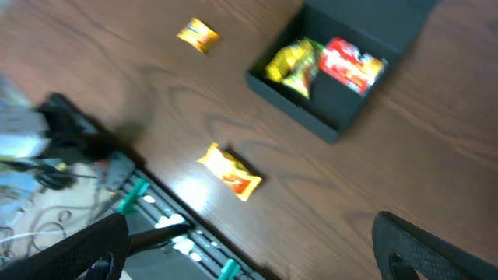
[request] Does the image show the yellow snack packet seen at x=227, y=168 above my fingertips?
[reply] yes
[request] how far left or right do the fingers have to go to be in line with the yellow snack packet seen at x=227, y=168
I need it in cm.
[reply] left 3.8 centimeters
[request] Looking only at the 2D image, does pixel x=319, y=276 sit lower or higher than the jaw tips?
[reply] lower
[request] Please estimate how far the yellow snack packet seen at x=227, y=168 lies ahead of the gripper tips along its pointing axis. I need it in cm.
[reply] 32.9 centimeters
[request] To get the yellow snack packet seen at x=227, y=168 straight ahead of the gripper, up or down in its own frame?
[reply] down
